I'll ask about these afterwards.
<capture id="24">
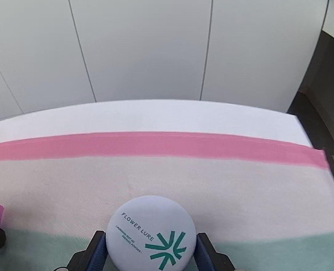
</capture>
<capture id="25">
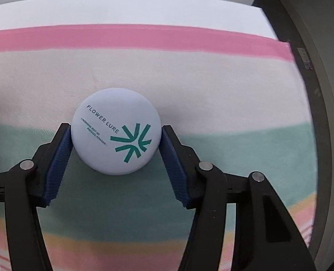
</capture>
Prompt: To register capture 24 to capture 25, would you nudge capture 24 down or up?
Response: Up

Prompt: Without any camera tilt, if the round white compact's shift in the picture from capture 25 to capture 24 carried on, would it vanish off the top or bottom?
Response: Bottom

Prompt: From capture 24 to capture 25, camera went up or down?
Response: Down

